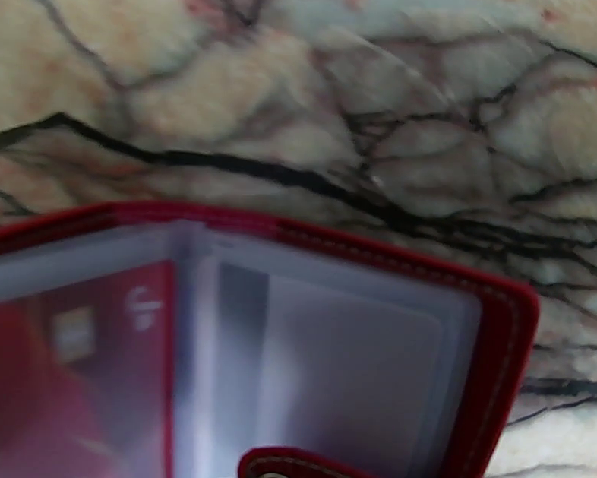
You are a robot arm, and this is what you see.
1. Find the distance between pixel (158, 161) and the camera. Answer in cm.
11.6
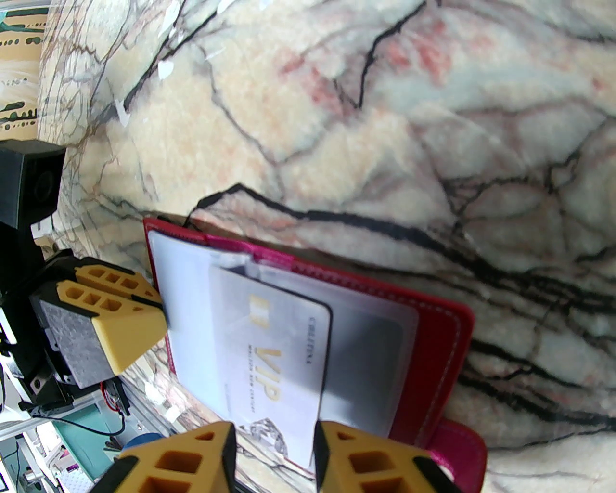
2. Find the distance between pixel (19, 380) and the camera. Answer in cm.
12.0
